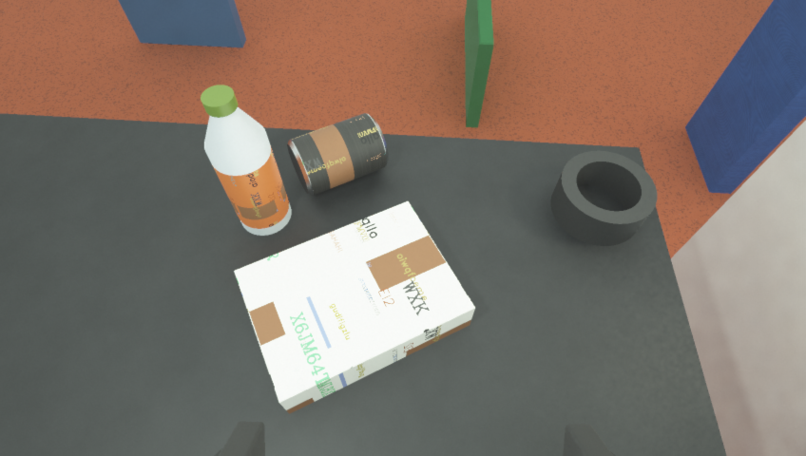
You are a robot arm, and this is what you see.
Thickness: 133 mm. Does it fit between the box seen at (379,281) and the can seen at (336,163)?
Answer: no
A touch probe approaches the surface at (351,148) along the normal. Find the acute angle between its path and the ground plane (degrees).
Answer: 49
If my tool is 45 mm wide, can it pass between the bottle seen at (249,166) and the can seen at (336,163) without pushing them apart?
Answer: no
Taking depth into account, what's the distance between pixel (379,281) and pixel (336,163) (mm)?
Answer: 163
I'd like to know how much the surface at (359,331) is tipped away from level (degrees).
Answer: 0
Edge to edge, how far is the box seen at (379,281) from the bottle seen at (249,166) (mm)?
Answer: 60
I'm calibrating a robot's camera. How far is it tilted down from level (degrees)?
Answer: 57
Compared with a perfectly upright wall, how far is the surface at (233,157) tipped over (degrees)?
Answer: 26
